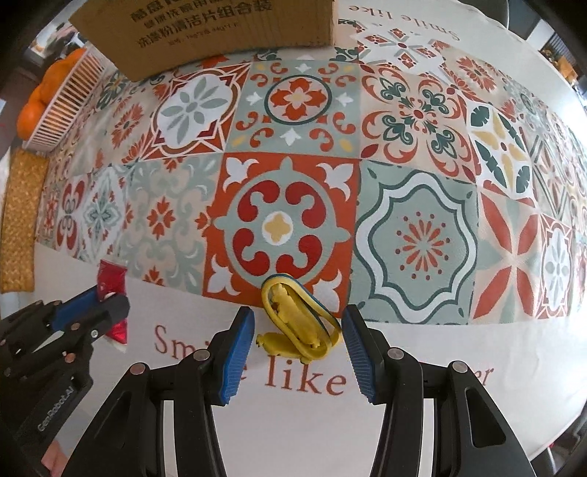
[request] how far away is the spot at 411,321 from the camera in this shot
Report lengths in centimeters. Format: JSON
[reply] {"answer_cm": 12.5}
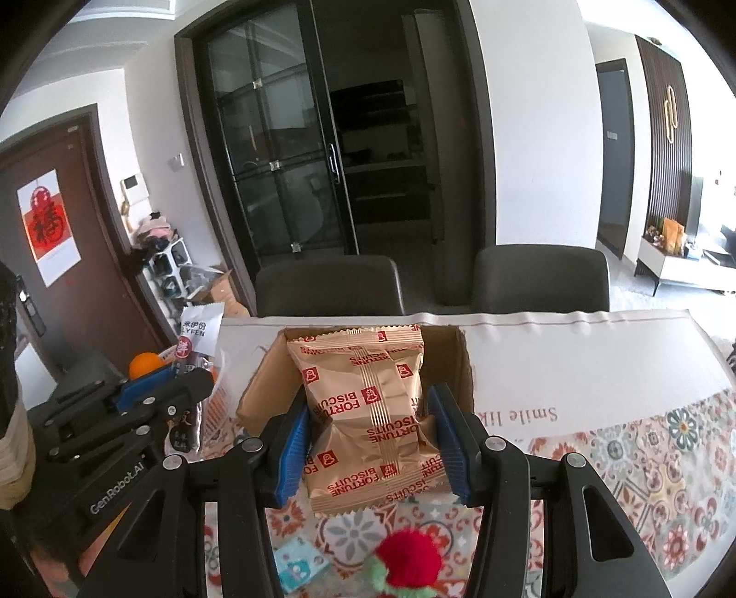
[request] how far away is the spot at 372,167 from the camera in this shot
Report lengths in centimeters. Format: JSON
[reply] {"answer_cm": 284.7}
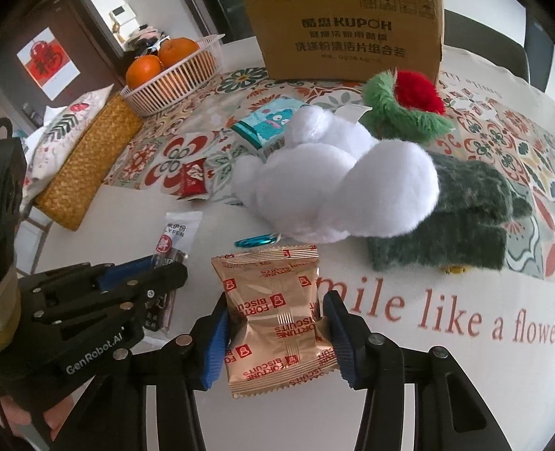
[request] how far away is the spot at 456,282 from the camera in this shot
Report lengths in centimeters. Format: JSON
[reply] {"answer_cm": 11.4}
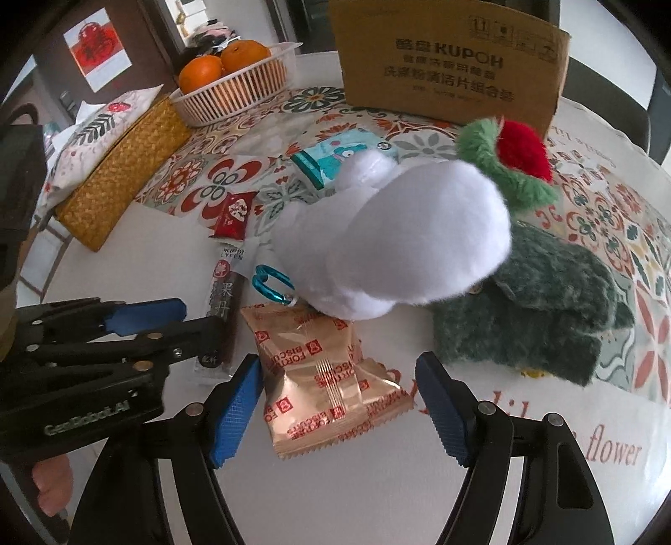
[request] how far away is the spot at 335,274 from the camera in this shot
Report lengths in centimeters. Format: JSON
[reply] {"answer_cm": 8.2}
